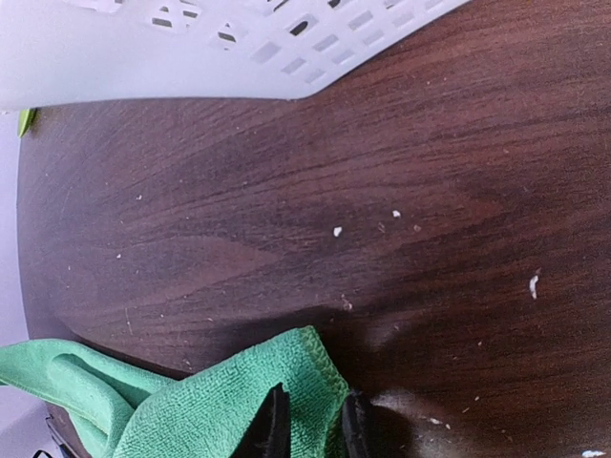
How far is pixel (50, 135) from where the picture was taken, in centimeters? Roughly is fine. The camera is 31 centimeters from pixel (50, 135).
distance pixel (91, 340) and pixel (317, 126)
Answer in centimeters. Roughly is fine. Looks like 26 centimeters.
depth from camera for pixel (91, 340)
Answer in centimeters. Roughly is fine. Pixel (91, 340) sits about 23 centimeters away.
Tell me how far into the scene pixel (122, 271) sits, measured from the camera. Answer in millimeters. Around 188 millimeters.
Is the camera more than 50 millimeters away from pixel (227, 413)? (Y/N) Y
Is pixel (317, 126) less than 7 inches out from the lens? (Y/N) Y
